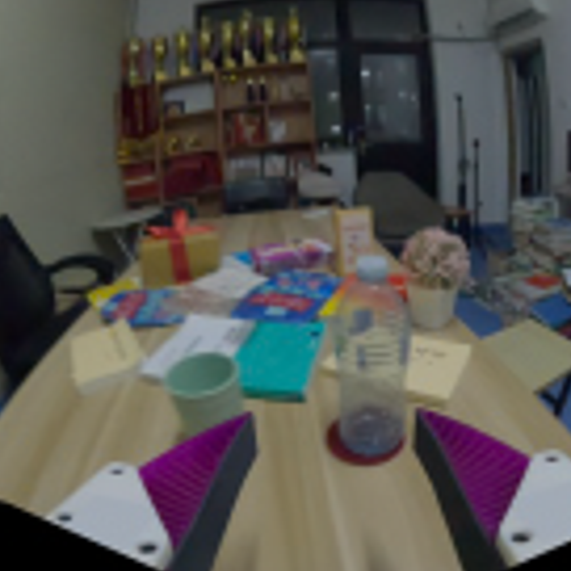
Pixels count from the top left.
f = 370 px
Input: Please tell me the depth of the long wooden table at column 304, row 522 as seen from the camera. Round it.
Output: 12 in
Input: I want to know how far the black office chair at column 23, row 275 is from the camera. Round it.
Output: 55 in
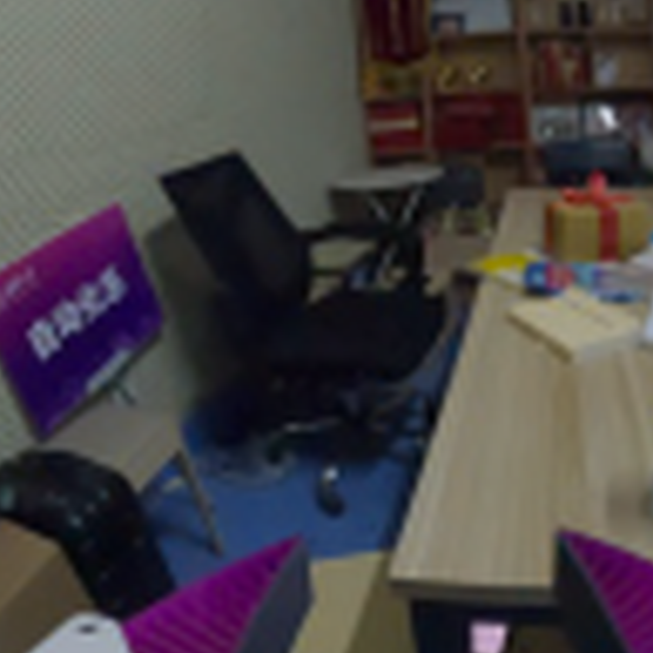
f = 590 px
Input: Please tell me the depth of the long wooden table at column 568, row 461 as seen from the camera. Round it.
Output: 22 in
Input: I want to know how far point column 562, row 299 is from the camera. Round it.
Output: 37 in
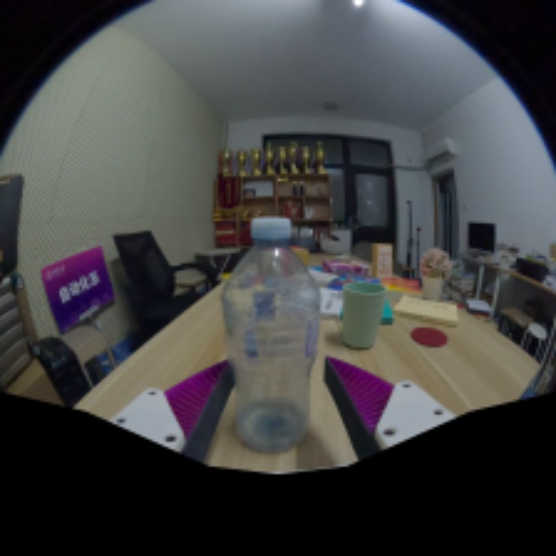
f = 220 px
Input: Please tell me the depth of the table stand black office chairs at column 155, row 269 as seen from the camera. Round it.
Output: 57 in
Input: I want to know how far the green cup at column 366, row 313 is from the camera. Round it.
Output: 13 in
